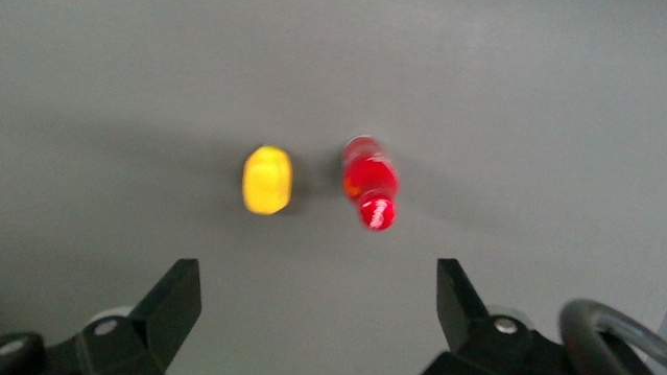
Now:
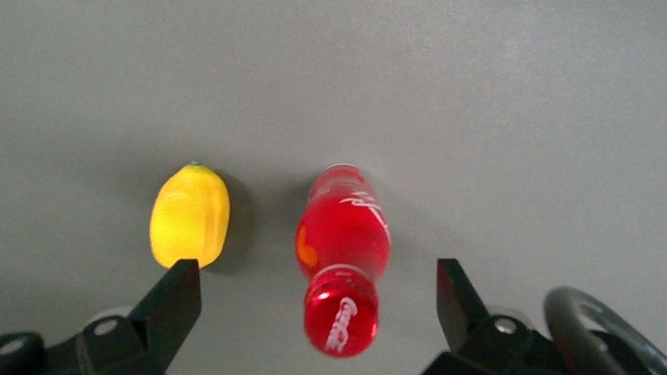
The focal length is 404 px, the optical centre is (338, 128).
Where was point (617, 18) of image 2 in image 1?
[542, 21]
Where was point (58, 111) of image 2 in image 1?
[170, 117]
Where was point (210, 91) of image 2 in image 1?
[270, 95]
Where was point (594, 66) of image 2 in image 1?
[528, 56]
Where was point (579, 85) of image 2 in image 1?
[518, 69]
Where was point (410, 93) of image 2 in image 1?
[404, 85]
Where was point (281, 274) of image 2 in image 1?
[327, 211]
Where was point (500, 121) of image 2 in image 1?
[466, 99]
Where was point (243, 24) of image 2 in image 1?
[288, 48]
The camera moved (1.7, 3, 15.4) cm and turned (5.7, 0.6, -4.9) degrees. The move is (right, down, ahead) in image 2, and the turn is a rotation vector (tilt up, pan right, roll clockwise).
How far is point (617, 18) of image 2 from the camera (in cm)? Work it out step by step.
Match in image 1: (542, 21)
Lens distortion: small
Corrected for the turn = (542, 21) rotated by (-5.7, -0.6, 4.9) degrees = (539, 80)
Parallax in x = 539 - 617 = -78 px
Pixels from centre = 539 - 338 = 201 px
Depth = (focal length * move right - pixels from centre * move ahead) / parallax = (404 * 1.7 - 201 * 15.4) / (-78) = (686.8 - 3095.4) / (-78) = -2408.6 / (-78) = 30.9 cm
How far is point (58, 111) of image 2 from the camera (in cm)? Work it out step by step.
Match in image 1: (170, 117)
Lens distortion: small
Corrected for the turn = (170, 117) rotated by (-5.7, -0.6, 4.9) degrees = (165, 143)
Parallax in x = 165 - 58 = 107 px
Pixels from centre = 165 - 338 = -173 px
Depth = (focal length * move right - pixels from centre * move ahead) / parallax = (404 * 1.7 - (-173) * 15.4) / 107 = (686.8 - (-2664.2)) / 107 = 3351 / 107 = 31.3 cm
